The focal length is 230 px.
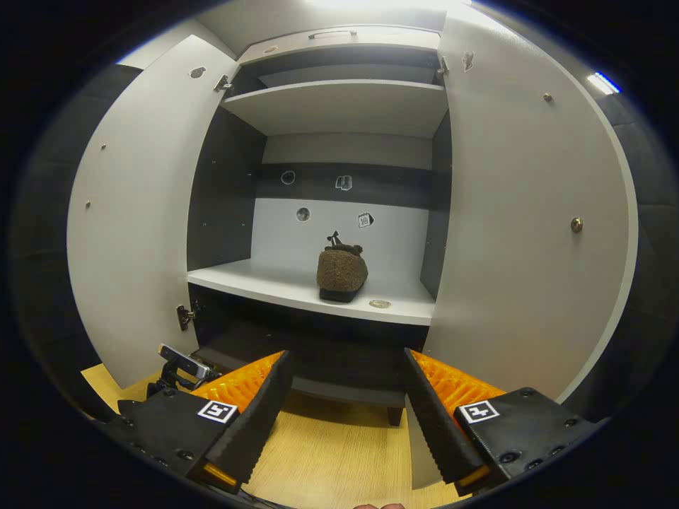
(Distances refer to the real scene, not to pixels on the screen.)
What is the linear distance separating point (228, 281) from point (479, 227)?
1.383 ft

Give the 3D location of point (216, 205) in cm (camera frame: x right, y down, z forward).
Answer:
(-29.5, -13.5, 47.6)

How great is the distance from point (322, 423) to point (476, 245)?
470 millimetres

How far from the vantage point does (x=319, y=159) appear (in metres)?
0.603

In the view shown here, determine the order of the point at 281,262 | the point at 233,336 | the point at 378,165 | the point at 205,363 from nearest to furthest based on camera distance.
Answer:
the point at 205,363, the point at 233,336, the point at 378,165, the point at 281,262

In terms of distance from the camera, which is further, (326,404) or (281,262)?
(281,262)

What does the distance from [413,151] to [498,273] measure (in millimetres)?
527

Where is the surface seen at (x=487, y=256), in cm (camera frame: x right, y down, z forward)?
(14.5, 0.2, 18.9)

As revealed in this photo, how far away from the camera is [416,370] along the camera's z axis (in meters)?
0.108

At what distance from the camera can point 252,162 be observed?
0.587 meters

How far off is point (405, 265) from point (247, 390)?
0.564m

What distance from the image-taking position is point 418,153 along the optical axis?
1.816 ft

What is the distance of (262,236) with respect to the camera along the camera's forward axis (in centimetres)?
66.2

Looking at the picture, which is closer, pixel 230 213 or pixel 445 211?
pixel 445 211

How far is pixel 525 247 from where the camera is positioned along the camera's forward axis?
12.9 centimetres

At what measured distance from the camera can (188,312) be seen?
1.240 feet

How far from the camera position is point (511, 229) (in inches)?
5.91
